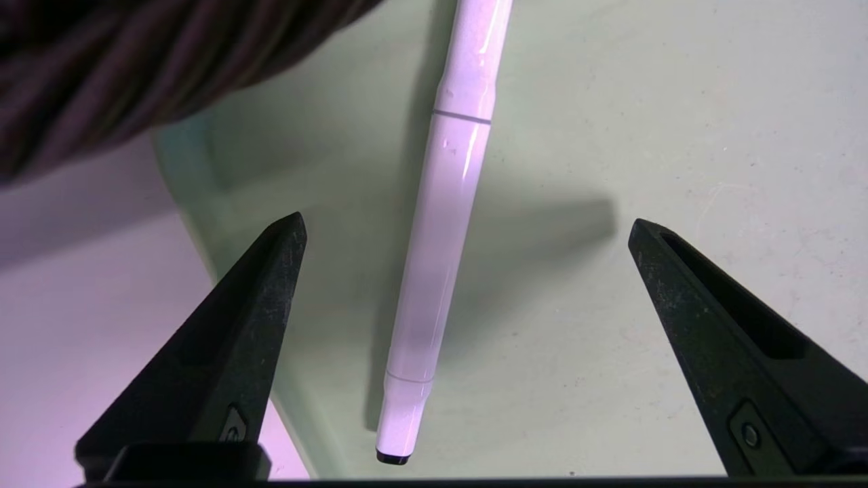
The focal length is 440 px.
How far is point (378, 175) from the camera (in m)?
0.132
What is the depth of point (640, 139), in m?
0.129
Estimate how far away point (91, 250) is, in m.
0.141
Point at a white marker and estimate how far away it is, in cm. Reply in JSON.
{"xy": [465, 92], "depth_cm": 11.3}
